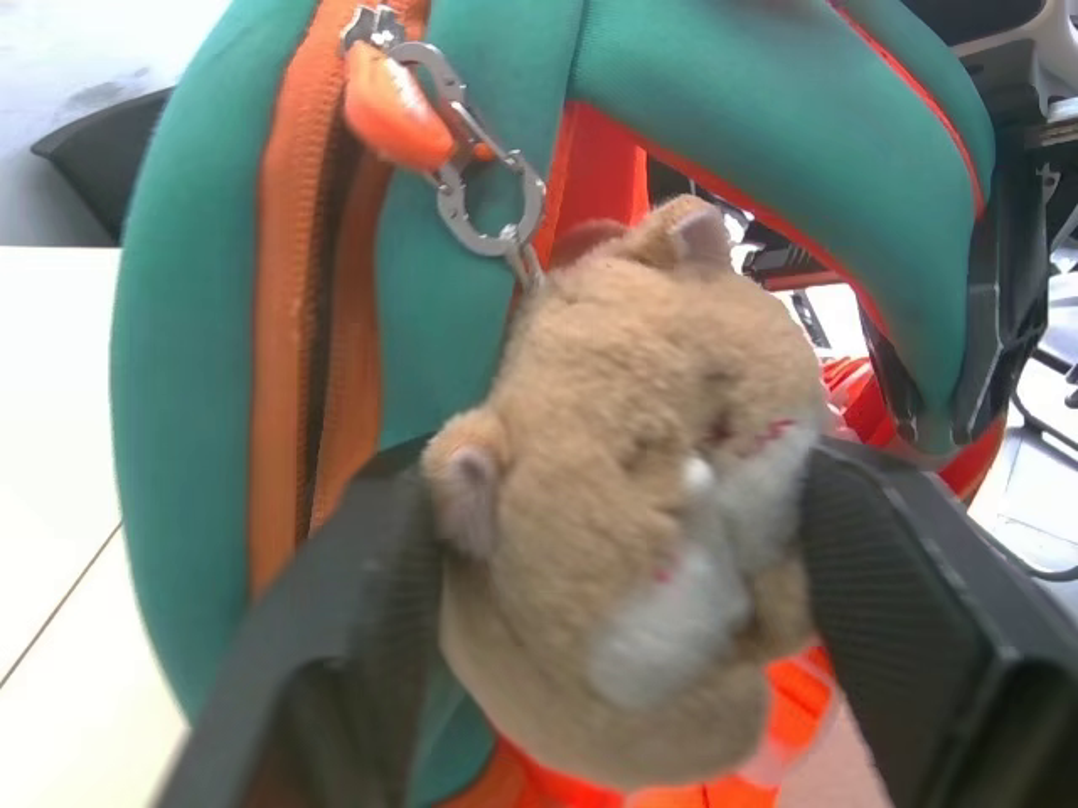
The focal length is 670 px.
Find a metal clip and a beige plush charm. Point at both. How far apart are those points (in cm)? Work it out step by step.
Metal clip: at (480, 177), depth ≈ 9.0 cm
Beige plush charm: at (649, 539), depth ≈ 8.1 cm
Difference across the image ≈ 5.2 cm
Depth difference = 9.0 - 8.1 = 0.9 cm
Straight-line distance = √(difference across the image² + depth difference²) = √(5.2² + 0.9²) = 5.3 cm
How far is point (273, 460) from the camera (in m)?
0.096
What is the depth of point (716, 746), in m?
0.089
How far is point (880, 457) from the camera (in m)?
0.083
